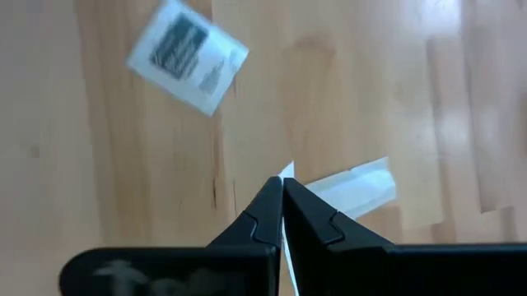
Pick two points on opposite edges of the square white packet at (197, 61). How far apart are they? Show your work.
Actual span ≈ 5.7 cm
Endpoints: (146, 29), (230, 82)
Apparent span = √((230 − 146)² + (82 − 29)²) = 99 px
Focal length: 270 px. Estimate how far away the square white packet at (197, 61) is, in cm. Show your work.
Distance = focal length × actual span ÷ apparent span = 270 × 5.7 ÷ 99 = 15.5 cm
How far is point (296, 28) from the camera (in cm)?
18.7
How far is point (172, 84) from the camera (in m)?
0.159
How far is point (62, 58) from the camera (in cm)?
14.3
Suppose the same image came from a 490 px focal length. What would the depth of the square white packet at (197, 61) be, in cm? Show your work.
Distance = focal length × actual span ÷ apparent span = 490 × 5.7 ÷ 99 = 28.2 cm
